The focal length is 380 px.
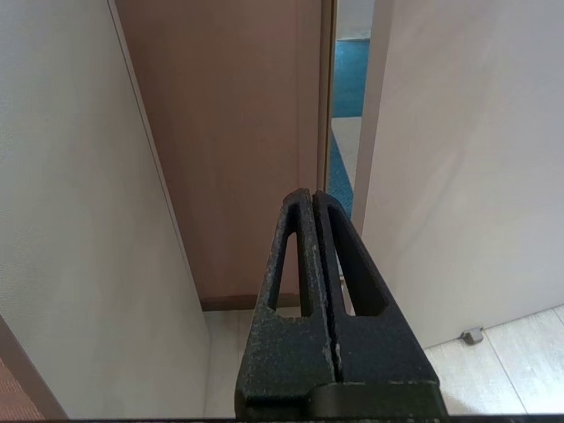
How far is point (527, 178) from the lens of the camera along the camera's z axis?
608 mm

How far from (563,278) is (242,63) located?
80.2 cm

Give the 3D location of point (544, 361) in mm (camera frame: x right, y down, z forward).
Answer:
(573, 327, 827)

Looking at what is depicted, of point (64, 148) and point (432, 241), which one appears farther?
point (432, 241)

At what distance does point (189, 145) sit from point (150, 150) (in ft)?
0.418

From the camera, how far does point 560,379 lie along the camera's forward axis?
79.8 centimetres

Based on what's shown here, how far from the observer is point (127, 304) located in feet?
1.507

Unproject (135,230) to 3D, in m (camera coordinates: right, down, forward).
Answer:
(-0.196, 0.026, 0.508)

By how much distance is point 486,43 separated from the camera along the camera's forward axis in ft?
1.476

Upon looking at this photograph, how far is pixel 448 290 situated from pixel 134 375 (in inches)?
22.69

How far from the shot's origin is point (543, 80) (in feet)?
1.646

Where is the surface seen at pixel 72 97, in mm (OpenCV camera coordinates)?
(-205, -111, 370)

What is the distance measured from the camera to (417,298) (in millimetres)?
731

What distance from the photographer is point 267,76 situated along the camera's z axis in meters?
0.659

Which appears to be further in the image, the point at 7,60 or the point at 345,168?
the point at 345,168

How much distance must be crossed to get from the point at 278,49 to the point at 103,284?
455 millimetres

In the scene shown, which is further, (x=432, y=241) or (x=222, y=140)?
(x=222, y=140)

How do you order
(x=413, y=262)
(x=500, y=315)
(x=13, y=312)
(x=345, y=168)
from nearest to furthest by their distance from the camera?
(x=13, y=312) < (x=413, y=262) < (x=500, y=315) < (x=345, y=168)

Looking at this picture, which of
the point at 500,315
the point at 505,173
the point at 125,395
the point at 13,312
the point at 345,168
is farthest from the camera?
the point at 345,168

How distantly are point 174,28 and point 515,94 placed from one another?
497 millimetres

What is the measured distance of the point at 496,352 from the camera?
842 millimetres

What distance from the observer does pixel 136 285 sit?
49.7 centimetres

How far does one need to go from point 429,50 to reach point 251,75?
31.1cm
